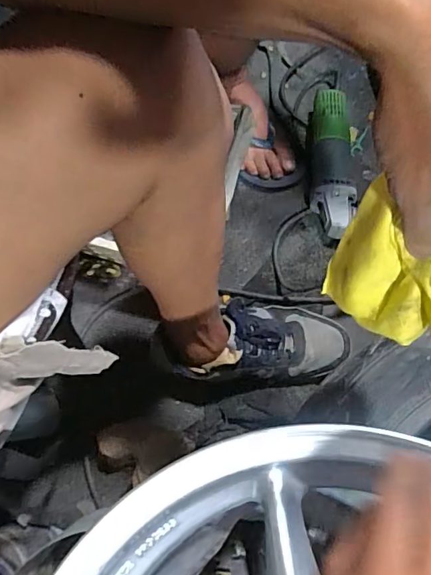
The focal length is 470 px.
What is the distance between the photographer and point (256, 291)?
27.23 inches

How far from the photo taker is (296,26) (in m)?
0.196

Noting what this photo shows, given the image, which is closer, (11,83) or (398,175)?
(398,175)

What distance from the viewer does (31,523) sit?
0.619m

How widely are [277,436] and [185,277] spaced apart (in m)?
0.175

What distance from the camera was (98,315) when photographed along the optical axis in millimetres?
703

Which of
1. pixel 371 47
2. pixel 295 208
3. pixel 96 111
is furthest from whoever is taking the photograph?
pixel 295 208

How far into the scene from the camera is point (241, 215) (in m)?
0.749

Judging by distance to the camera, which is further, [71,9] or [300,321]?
[300,321]

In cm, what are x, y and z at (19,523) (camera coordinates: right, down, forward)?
(-23.8, 29.2, 62.0)

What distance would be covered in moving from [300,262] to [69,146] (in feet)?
1.596

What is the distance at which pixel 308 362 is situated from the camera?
23.91 inches

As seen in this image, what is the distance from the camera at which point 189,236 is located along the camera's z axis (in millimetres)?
363

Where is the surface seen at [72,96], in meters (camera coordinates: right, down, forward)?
(-0.068, -0.095, 0.241)

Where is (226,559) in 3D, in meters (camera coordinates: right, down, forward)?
(0.018, 0.335, 0.591)

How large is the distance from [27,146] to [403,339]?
24.8 cm

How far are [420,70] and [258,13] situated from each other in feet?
0.232

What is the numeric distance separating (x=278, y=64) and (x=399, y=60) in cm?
73.6

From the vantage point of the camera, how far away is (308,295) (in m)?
0.679

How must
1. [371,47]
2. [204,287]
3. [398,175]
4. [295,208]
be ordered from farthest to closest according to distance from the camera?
[295,208] > [204,287] > [398,175] > [371,47]

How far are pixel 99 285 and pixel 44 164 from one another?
1.513ft

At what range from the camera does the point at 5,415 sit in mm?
405

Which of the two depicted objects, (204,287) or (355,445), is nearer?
(355,445)
